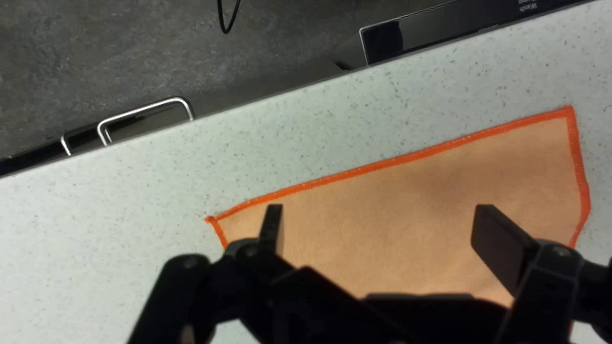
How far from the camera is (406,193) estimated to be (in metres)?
0.274

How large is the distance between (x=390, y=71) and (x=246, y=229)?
0.544 ft

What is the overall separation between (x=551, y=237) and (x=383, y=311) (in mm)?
268

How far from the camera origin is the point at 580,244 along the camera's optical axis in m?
0.287

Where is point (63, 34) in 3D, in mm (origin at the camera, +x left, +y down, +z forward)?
(798, -454, 1150)

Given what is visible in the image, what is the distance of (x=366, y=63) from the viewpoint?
30.6 cm

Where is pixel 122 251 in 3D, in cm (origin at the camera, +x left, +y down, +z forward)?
(15.9, 6.8, 30.1)

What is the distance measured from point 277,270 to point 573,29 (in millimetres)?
257

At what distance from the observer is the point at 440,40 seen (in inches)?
11.40

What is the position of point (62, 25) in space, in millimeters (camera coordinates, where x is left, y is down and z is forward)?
(795, -478, 1141)

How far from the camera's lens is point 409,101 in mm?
250

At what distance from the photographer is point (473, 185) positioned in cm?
26.9

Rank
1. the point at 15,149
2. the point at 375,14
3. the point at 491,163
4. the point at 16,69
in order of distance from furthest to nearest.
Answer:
the point at 15,149, the point at 16,69, the point at 375,14, the point at 491,163

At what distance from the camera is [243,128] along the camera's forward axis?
26.1 cm

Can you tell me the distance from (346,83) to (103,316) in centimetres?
30.0

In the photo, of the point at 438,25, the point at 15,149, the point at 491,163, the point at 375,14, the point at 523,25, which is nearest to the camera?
the point at 523,25

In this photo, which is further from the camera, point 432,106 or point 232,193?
point 232,193

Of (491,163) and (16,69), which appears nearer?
(491,163)

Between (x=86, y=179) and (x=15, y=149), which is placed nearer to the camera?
(x=86, y=179)

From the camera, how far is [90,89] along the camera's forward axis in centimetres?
120.8

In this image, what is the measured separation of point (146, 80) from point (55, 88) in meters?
0.325

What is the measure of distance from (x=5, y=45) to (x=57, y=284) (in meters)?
1.272

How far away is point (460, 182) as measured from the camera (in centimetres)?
26.9
